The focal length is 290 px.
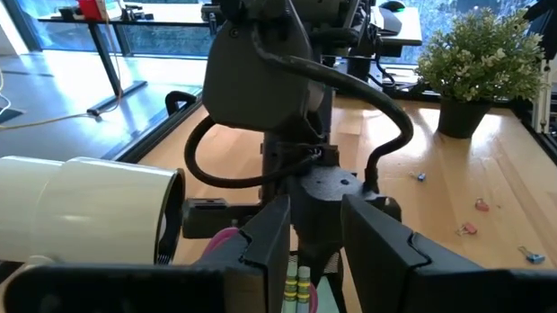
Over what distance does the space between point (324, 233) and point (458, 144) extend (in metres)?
0.483

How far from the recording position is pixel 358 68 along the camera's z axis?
715 mm

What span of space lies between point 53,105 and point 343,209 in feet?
11.230

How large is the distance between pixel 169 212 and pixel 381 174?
12.96 inches

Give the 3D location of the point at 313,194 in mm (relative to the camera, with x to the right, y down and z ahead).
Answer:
(21, 23, 174)

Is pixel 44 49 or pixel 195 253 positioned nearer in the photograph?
pixel 195 253

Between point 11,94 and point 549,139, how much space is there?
408.7 centimetres

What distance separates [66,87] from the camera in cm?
311.1

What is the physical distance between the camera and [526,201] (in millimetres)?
412

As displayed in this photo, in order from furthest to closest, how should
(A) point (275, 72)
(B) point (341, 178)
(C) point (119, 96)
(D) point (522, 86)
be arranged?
(C) point (119, 96) → (D) point (522, 86) → (B) point (341, 178) → (A) point (275, 72)

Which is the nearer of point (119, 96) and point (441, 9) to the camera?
point (441, 9)

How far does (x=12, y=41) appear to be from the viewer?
3.789 meters

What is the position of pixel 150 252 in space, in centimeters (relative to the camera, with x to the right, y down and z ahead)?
(-10.2, 7.6, 23.1)

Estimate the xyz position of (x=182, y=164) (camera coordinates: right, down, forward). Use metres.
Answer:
(-0.168, 0.013, 0.513)

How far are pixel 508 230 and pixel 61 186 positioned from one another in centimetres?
50.2

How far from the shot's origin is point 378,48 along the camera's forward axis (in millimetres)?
680

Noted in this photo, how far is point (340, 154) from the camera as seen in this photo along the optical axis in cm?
52.2

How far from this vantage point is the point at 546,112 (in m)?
0.560

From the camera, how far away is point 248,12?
0.516 ft

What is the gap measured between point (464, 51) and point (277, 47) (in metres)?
0.428

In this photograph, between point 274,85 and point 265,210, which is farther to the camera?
point 274,85

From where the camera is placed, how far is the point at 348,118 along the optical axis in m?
0.634

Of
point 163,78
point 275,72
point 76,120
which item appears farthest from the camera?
point 163,78
